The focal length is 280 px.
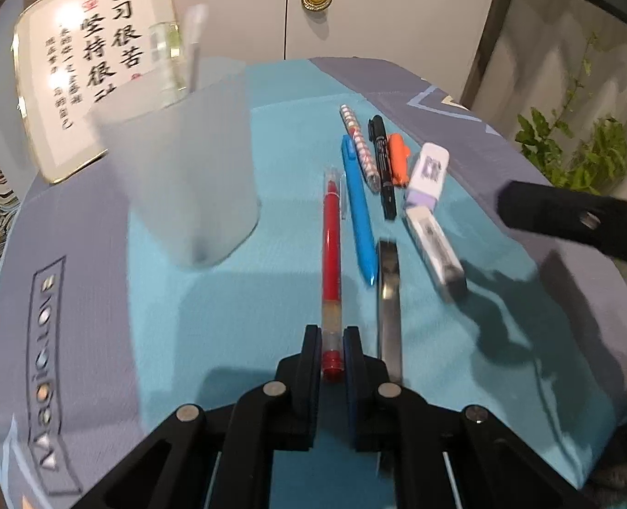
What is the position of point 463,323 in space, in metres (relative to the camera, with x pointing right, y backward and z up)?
(0.081, -0.134, -0.037)

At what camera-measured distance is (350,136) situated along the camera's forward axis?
0.23 metres

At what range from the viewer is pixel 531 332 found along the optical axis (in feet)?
0.42

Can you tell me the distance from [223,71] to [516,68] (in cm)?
86.8

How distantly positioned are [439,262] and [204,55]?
1.958ft

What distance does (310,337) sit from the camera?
10.5cm

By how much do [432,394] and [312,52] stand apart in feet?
2.15

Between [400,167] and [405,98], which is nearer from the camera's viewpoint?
[400,167]

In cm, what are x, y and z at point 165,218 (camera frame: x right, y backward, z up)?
(-6.8, -11.5, 1.7)

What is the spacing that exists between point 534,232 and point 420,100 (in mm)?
294

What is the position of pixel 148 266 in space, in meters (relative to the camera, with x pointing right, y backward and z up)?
(-0.100, -0.149, -0.007)

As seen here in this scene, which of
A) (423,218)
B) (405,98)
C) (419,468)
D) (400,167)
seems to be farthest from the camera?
(405,98)

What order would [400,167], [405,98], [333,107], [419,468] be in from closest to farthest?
[419,468] → [400,167] → [333,107] → [405,98]

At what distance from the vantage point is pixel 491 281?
150 mm

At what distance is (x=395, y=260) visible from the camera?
5.83 inches

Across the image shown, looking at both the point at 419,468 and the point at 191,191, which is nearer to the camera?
the point at 419,468

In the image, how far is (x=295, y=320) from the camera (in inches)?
5.29

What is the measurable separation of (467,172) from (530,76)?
0.66 metres

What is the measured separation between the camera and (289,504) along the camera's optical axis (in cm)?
8.3

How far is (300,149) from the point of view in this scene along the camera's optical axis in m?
0.22

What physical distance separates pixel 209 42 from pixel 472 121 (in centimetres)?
51.1

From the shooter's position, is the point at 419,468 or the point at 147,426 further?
the point at 147,426

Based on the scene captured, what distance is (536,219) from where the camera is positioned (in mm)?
77
